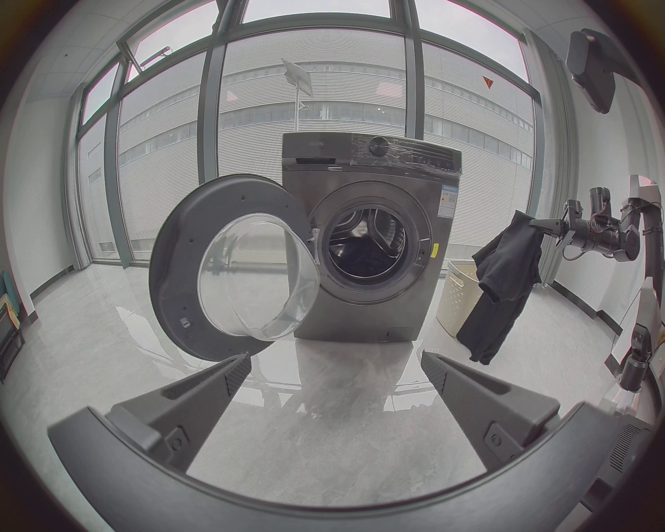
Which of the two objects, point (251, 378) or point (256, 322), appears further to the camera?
point (251, 378)

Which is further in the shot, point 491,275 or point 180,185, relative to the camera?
point 180,185

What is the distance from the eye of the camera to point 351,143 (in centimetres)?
46.8

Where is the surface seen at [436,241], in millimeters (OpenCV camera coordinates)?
(369, -83, 582)

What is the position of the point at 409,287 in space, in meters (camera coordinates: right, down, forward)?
(0.300, 0.088, 0.663)

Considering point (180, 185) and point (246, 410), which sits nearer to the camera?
point (246, 410)

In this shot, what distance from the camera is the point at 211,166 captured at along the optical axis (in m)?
1.076

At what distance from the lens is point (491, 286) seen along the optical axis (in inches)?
11.11

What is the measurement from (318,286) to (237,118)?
1.429 m

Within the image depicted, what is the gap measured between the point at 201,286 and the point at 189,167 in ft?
4.804

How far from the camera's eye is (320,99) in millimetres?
965

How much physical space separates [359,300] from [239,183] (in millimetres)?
569

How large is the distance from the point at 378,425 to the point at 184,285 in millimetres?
670

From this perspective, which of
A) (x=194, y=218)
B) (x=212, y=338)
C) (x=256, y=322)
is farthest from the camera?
(x=256, y=322)

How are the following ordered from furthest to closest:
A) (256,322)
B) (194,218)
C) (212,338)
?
1. (256,322)
2. (212,338)
3. (194,218)

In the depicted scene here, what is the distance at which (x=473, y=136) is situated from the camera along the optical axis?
39.45 inches

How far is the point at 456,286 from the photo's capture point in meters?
0.770

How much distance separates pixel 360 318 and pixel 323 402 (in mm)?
359

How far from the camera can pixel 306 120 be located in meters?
1.027

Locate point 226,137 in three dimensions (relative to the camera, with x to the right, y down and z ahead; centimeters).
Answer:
(-79.7, -96.6, 105.5)

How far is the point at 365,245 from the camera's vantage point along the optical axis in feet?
2.577

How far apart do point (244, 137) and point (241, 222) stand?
4.003 ft

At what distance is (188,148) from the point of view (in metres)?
1.023
